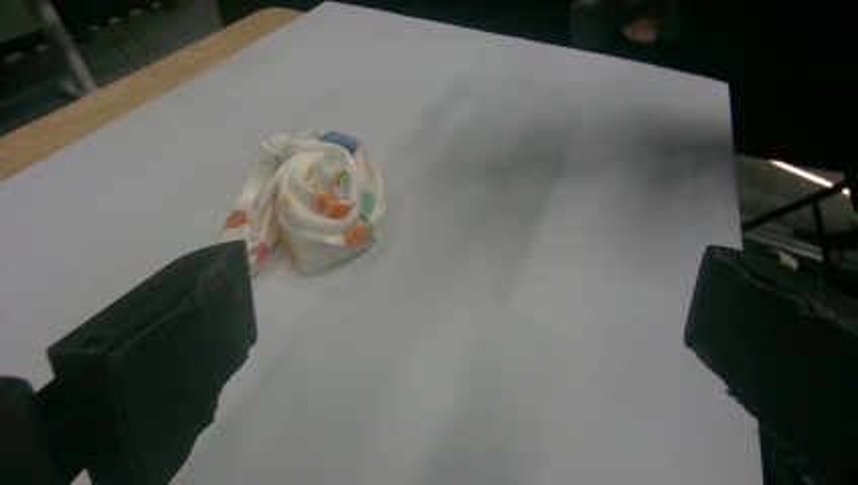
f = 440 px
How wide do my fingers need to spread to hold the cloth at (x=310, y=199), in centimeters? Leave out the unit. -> 9.5
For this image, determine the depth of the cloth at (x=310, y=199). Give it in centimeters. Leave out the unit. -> 25.2
